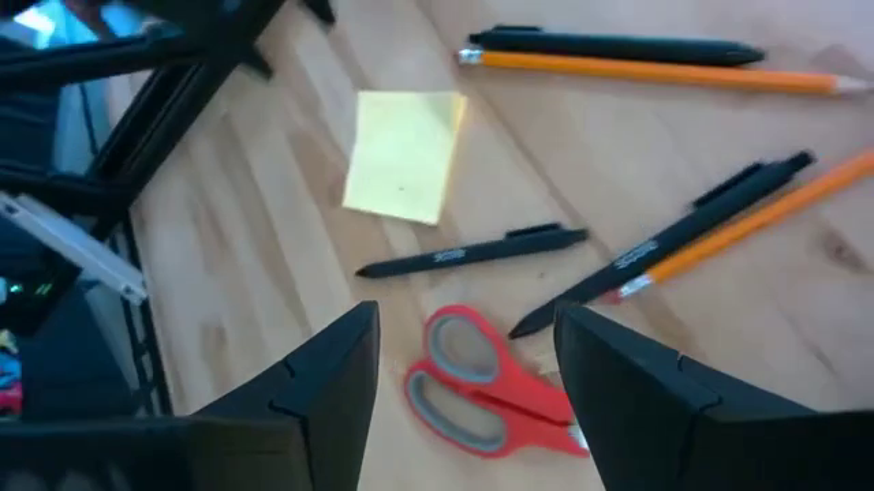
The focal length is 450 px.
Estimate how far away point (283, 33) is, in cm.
38.1
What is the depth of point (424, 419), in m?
0.257
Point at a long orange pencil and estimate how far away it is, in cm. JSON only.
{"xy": [702, 251], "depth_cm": 18.8}
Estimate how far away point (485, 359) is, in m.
0.240
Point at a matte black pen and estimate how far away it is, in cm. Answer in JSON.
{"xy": [759, 179], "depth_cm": 17.7}
